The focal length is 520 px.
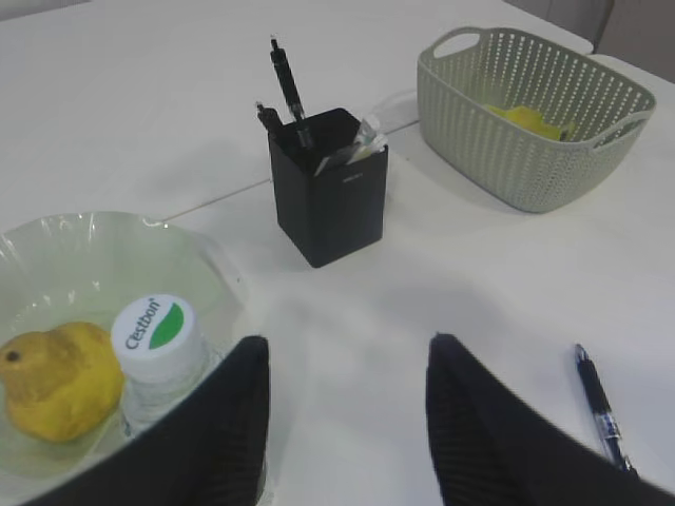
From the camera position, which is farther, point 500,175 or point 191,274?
point 500,175

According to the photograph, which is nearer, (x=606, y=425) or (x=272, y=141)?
(x=606, y=425)

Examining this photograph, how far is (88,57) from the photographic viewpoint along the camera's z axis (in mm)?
751

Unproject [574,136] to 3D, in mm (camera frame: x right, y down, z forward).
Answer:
(258, -109, 570)

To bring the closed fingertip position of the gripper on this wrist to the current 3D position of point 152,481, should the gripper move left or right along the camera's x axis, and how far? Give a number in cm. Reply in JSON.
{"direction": "left", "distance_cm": 2.6}

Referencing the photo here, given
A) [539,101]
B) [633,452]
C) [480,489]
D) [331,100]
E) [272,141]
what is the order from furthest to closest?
[331,100], [539,101], [272,141], [633,452], [480,489]

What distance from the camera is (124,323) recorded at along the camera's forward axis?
0.662 feet

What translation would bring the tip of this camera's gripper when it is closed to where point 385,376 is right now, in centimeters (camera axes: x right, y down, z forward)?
(3.3, 7.2, 26.1)

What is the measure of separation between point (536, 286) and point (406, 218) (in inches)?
5.25

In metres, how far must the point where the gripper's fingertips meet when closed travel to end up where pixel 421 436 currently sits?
0.257

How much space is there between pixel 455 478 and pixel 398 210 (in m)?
0.426

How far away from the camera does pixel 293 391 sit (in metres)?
0.375

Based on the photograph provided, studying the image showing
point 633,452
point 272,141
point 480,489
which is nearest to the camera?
point 480,489

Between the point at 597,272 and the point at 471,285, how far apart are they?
4.40 inches

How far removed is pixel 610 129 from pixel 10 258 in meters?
0.492

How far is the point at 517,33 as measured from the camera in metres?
0.591

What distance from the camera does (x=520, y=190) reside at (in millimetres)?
487

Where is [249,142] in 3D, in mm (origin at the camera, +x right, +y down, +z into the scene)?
(-103, -108, 600)

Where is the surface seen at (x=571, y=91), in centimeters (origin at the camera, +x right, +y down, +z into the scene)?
(25.0, -15.6, 56.2)

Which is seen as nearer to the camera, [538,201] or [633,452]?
[633,452]

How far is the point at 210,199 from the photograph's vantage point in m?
0.529

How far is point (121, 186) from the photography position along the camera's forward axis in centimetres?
54.5

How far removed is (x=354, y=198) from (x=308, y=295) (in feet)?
0.298

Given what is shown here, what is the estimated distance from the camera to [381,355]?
15.56 inches

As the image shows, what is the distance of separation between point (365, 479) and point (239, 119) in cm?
44.5

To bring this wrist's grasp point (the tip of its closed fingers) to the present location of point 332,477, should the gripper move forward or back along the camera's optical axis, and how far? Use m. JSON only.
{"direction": "forward", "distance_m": 0.211}

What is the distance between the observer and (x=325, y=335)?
40.9 cm
